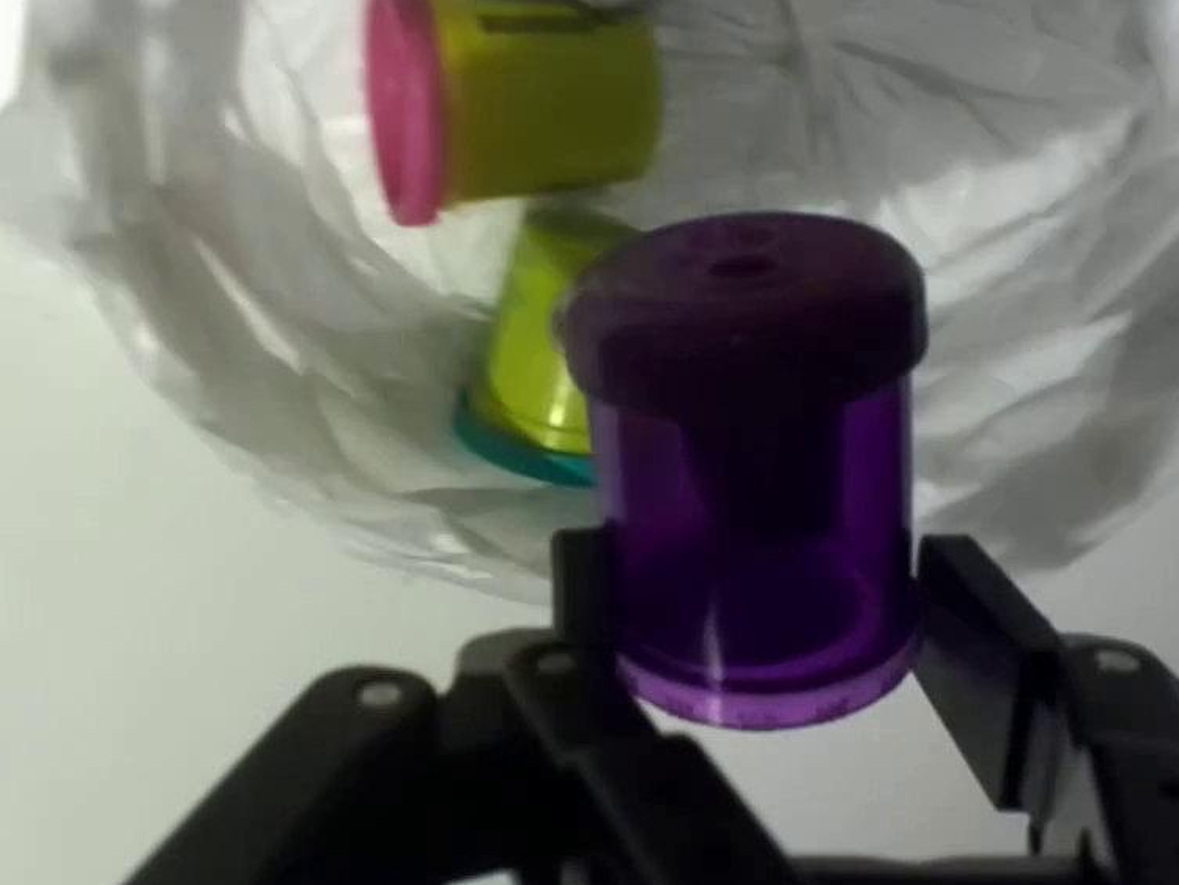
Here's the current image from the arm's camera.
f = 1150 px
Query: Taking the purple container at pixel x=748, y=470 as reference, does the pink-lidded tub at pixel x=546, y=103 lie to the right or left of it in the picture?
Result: Left.
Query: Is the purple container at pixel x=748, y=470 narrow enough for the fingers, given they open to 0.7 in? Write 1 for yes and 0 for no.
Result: 0
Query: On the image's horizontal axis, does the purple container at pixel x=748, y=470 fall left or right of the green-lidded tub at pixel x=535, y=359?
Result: Right.
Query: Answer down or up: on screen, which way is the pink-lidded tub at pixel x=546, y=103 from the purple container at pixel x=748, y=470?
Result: Up.
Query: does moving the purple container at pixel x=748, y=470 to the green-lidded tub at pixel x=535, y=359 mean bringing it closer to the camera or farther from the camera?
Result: Farther.
